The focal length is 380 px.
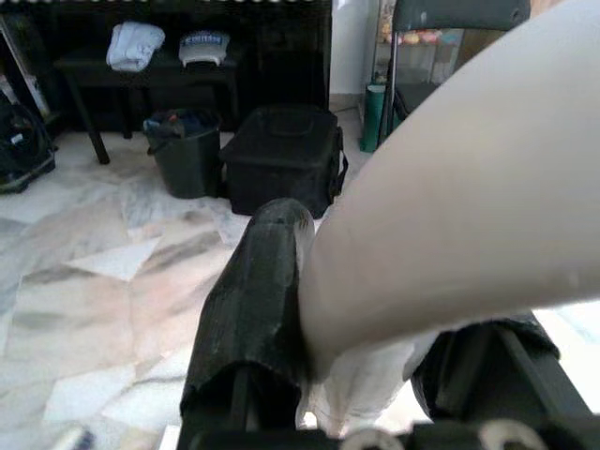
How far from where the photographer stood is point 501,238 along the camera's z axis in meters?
0.06

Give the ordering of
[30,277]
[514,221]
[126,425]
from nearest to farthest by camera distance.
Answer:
[514,221]
[126,425]
[30,277]

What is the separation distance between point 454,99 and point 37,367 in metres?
1.13

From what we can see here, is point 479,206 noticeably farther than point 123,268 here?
No

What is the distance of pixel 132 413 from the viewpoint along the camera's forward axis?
82.7cm

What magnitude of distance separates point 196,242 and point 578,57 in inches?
48.91

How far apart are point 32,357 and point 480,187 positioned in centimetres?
115.6

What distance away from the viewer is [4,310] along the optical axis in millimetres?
1039

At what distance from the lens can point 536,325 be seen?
0.268 feet

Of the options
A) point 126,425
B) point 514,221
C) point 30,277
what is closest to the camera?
point 514,221

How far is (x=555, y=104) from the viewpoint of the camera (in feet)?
0.20

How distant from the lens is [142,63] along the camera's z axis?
1328 mm

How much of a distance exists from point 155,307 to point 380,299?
1.07m

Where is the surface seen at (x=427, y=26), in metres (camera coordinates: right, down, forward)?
(0.392, -0.612, 1.186)

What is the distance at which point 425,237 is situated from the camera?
66 mm

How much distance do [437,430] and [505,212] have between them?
0.138 ft

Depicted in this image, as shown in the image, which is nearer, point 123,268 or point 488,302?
point 488,302

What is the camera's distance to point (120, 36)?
4.413ft

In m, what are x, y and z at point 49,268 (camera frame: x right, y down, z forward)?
(-0.770, 0.140, 1.158)

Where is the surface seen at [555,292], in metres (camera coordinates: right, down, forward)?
(0.041, 0.011, 0.062)

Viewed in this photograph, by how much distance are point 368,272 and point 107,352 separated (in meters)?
1.04

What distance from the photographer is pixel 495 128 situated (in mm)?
64
